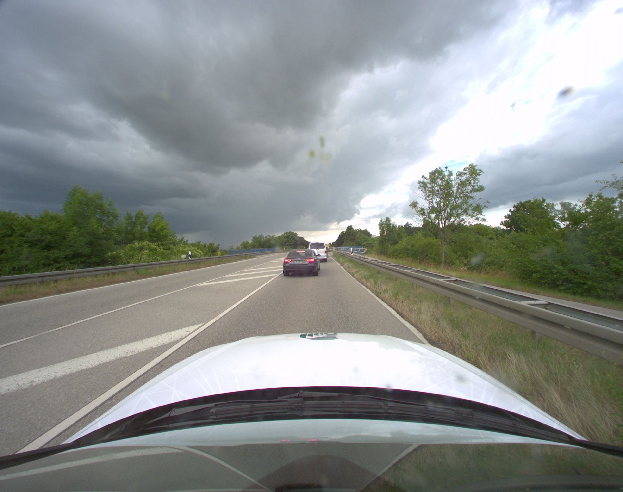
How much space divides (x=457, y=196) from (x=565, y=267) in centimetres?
744

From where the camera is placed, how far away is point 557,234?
726 cm

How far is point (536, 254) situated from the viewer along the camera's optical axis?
287 inches

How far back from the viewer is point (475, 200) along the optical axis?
14173 mm

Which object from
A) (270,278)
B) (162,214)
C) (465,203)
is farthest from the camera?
(162,214)

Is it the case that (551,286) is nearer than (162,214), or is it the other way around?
(551,286)

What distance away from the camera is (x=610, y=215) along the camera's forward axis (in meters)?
6.28

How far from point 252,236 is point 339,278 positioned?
52935mm

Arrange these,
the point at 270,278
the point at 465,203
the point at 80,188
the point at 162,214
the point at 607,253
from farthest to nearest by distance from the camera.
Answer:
the point at 162,214 > the point at 80,188 > the point at 465,203 > the point at 270,278 > the point at 607,253

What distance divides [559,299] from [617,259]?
6.20 ft

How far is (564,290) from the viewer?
22.5 feet

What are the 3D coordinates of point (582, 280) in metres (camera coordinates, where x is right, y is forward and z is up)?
(7.25, 6.33, -0.97)

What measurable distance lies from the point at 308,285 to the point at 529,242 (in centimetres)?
798

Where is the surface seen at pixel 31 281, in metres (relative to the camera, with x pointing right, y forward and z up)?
(-9.63, 7.90, -1.25)

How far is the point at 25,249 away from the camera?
10.9 meters

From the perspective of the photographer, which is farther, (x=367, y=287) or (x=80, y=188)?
(x=80, y=188)

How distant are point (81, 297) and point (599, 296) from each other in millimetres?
15356

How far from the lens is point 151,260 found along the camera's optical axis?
16622 mm

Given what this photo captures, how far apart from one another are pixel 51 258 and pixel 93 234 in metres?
2.05

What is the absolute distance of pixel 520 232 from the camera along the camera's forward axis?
388 inches

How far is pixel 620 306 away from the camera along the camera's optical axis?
5228 mm

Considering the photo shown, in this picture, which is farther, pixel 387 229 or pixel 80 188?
pixel 387 229

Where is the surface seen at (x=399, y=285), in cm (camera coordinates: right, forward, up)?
(259, 719, -126)
